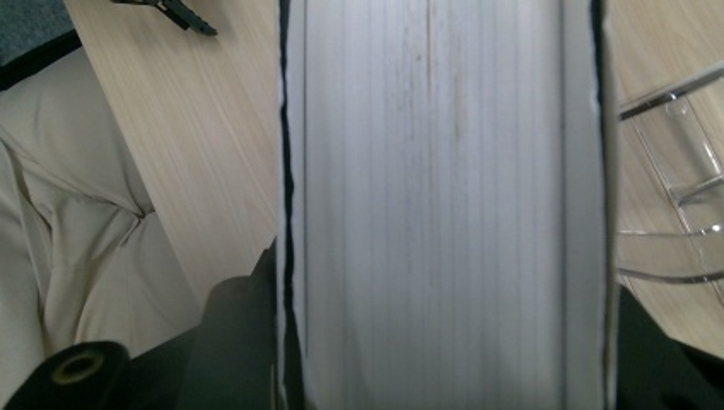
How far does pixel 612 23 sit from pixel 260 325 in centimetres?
33.5

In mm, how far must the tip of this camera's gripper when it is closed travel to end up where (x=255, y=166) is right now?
208

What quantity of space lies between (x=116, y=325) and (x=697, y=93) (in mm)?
531

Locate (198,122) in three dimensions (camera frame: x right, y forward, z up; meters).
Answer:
(-0.131, 0.299, 0.067)

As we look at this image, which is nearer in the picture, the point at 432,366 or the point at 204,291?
the point at 432,366

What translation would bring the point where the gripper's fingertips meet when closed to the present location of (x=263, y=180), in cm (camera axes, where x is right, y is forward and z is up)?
(-8.6, 18.2, 2.6)

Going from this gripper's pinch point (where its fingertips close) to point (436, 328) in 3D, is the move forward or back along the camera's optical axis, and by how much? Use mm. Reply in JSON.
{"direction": "back", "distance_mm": 50}

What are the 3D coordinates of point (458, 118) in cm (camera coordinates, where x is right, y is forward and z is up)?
(1.6, 6.1, 1.4)

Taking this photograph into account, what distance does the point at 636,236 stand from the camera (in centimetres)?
27.3

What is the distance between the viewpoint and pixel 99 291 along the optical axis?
14.16 inches

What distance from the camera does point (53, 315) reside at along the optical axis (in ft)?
1.09

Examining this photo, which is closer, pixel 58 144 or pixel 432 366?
pixel 432 366

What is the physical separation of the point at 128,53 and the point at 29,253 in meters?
0.20

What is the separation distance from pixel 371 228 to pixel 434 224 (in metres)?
0.01

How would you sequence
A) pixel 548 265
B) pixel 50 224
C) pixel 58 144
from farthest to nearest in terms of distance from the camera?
pixel 58 144 → pixel 50 224 → pixel 548 265

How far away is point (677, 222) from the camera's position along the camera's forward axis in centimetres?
27.2

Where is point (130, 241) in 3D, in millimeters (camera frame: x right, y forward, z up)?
(-246, 393, -40)

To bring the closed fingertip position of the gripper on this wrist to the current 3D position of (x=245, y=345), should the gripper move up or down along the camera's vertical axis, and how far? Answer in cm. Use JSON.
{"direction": "down", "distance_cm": 1.7}

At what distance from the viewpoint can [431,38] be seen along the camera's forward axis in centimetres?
6.1

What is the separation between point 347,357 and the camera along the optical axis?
64 millimetres

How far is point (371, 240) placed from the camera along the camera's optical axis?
0.06 metres

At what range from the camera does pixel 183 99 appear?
0.30 meters

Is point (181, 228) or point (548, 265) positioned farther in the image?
point (181, 228)

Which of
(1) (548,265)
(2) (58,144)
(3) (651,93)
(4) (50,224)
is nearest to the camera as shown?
(1) (548,265)

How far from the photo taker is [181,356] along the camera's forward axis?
0.06 meters

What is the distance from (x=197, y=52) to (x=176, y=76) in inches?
1.01

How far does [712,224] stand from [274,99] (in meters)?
0.34
